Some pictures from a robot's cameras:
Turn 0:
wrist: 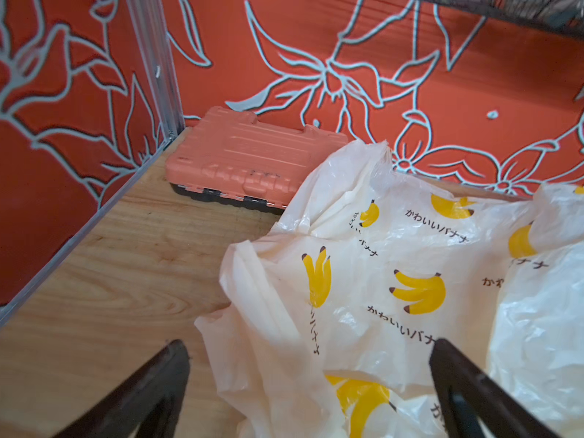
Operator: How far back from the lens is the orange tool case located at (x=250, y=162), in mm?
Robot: Maybe 362 millimetres.
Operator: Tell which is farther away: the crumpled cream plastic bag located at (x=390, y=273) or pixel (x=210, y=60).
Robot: Pixel (x=210, y=60), it's more distant.
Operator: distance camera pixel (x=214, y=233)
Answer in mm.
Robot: Maybe 350 millimetres.
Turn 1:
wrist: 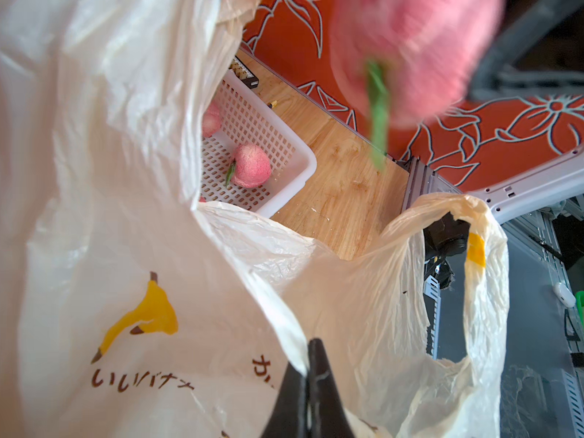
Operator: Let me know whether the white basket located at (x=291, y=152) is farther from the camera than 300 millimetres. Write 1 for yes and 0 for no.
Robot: 1
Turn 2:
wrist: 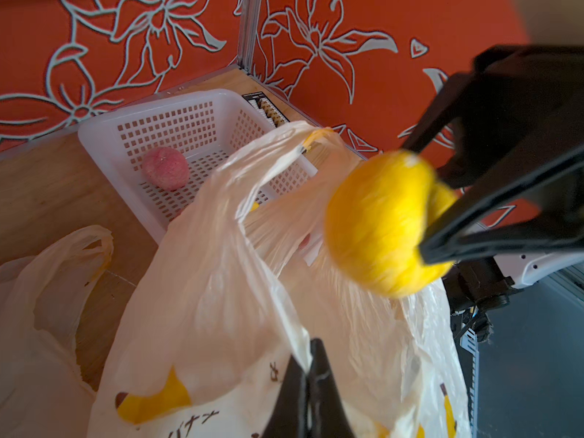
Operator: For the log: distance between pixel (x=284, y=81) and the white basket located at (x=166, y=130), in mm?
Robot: I get 461 millimetres.
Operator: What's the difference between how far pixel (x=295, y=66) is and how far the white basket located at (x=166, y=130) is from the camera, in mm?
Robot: Approximately 278 millimetres.
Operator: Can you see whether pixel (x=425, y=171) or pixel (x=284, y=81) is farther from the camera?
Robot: Pixel (x=284, y=81) is more distant.
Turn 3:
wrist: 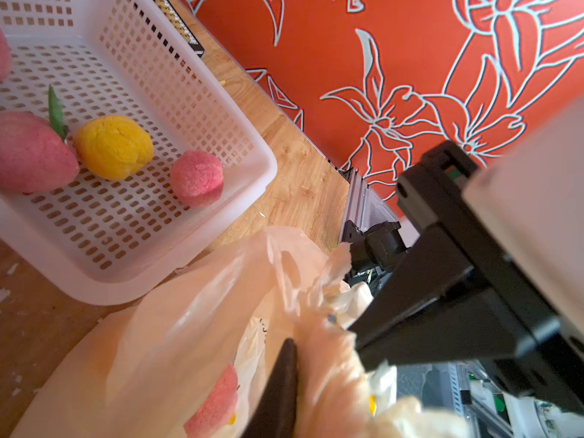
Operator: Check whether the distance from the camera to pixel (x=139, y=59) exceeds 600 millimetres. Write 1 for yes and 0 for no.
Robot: 0
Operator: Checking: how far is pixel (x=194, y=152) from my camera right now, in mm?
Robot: Maybe 323 millimetres.
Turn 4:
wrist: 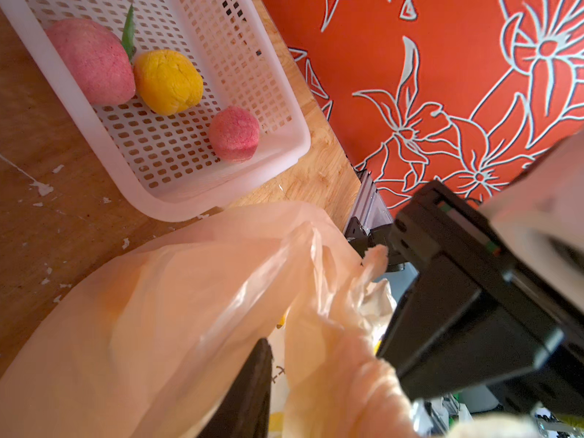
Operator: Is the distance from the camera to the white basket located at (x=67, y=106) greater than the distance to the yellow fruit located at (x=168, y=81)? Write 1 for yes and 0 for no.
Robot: 0
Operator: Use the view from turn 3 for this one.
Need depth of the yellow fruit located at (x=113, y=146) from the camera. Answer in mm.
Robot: 267 millimetres from the camera.
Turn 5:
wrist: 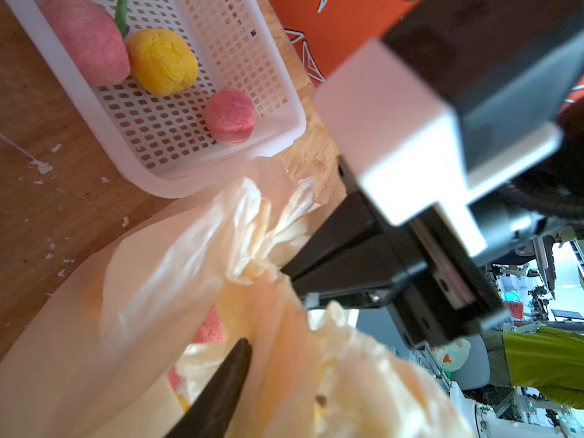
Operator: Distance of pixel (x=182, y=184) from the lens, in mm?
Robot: Looks like 214 millimetres.
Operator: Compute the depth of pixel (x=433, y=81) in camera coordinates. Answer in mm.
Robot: 54 millimetres from the camera.
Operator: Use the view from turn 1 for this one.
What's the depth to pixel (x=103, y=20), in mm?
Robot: Somewhere near 83 millimetres.
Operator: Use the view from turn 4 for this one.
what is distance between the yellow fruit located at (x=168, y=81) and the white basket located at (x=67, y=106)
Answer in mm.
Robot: About 124 millimetres.
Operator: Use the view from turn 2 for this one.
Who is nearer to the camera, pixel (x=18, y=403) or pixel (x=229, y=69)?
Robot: That's pixel (x=18, y=403).
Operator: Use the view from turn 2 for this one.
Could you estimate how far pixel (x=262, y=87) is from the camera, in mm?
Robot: I'd say 724 millimetres.
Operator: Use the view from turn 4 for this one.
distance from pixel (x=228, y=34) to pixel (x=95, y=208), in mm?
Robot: Somewhere around 280 millimetres.
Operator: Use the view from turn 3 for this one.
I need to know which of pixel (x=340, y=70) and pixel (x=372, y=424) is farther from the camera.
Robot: Pixel (x=340, y=70) lies farther out.
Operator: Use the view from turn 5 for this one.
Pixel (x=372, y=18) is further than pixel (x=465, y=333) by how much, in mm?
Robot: Pixel (x=372, y=18) is farther by 438 millimetres.
